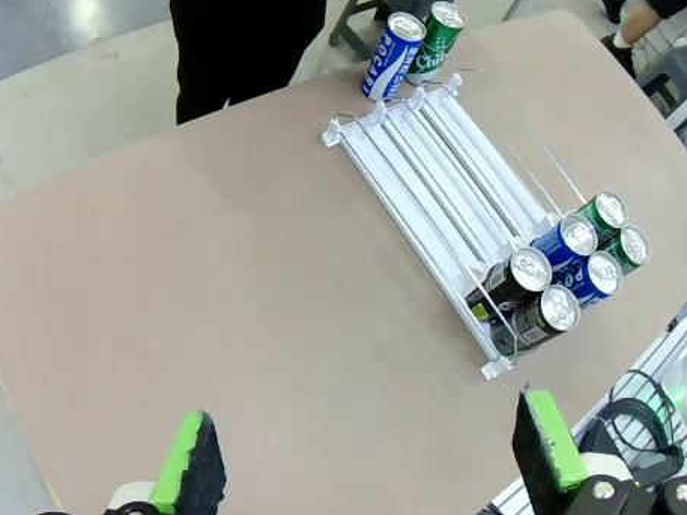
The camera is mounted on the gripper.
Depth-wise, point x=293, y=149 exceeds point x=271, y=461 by 0.15 m.
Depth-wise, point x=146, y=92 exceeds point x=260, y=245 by 1.09 m.
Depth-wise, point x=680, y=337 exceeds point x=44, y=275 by 0.39 m.
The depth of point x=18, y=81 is 1.60 m.
